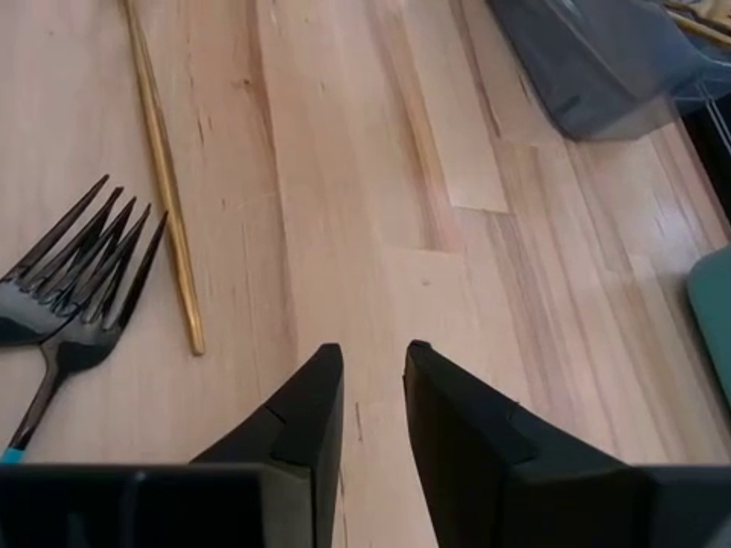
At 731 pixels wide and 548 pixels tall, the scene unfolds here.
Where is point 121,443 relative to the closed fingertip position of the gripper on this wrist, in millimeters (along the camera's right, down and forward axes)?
(-75, 31, 30)

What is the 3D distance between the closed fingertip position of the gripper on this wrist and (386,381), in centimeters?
8.7

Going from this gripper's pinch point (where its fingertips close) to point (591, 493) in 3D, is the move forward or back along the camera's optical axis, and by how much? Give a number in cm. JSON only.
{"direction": "back", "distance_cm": 6.2}

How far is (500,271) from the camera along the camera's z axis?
9.92 inches

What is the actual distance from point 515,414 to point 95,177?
0.157 metres

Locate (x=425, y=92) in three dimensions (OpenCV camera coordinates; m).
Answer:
(0.033, -0.101, 0.276)

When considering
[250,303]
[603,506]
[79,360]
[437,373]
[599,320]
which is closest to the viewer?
[603,506]

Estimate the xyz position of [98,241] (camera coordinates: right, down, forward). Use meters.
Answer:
(-0.087, -0.011, 0.154)

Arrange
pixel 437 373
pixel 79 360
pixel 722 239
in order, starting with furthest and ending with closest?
pixel 722 239 > pixel 79 360 > pixel 437 373

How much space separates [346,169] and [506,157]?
4.46 inches

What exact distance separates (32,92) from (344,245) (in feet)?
0.418

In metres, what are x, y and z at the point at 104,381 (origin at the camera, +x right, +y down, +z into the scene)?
(-0.079, 0.032, 0.143)

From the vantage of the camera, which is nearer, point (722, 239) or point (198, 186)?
point (198, 186)

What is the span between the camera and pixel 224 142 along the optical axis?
0.647ft

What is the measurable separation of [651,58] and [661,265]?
0.426 ft

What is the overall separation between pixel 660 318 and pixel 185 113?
0.951 feet

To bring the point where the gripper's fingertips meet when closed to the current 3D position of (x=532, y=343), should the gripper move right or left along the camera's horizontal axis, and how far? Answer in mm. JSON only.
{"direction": "right", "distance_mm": 77}

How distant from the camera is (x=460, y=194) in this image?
0.849 feet

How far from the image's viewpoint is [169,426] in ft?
0.485

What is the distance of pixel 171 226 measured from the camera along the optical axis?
17.1 cm

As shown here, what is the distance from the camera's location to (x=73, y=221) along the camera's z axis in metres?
0.154

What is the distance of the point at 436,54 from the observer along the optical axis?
0.969ft

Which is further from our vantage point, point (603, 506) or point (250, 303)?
point (250, 303)

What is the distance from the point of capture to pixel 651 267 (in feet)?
1.067

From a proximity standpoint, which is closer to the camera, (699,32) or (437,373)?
(437,373)

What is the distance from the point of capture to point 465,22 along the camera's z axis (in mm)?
326
